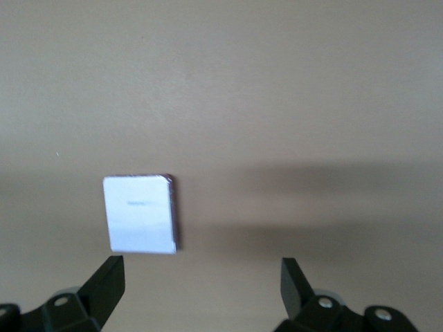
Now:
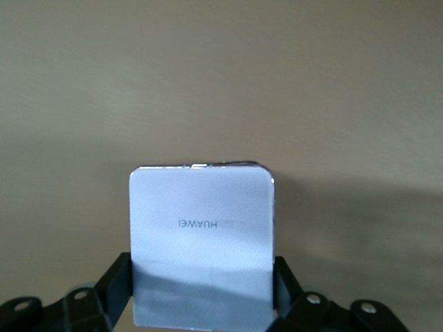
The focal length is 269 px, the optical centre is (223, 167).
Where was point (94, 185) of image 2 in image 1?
[389, 86]
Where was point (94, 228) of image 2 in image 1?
[392, 120]
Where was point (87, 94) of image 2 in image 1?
[376, 14]
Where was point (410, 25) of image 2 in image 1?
out of view
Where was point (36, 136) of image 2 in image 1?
[336, 58]
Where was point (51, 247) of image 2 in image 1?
[357, 142]
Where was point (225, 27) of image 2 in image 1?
out of view
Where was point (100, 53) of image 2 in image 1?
out of view
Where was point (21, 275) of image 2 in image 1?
[334, 168]
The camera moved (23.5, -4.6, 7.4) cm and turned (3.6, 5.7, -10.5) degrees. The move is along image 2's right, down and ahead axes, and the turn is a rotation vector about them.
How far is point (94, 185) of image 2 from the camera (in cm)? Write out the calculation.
In image 1: (389, 86)
Lens distortion: small
Without the rotation = (389, 86) rotated by (-3.6, -5.7, 10.5) degrees = (362, 135)
Parallax in x = 362 - 94 = 268 px
Pixels from centre = 362 - 223 = 139 px
Depth = (focal length * move right - pixels from centre * move ahead) / parallax = (269 * 23.5 - 139 * 7.4) / 268 = (6321.5 - 1028.6) / 268 = 5292.9 / 268 = 19.7 cm
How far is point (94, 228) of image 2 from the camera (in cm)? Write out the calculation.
In image 1: (392, 120)
Lens distortion: small
Without the rotation = (392, 120) rotated by (-3.6, -5.7, 10.5) degrees = (360, 166)
Parallax in x = 360 - 94 = 266 px
Pixels from centre = 360 - 223 = 137 px
Depth = (focal length * move right - pixels from centre * move ahead) / parallax = (269 * 23.5 - 137 * 7.4) / 266 = (6321.5 - 1013.8) / 266 = 5307.7 / 266 = 20.0 cm
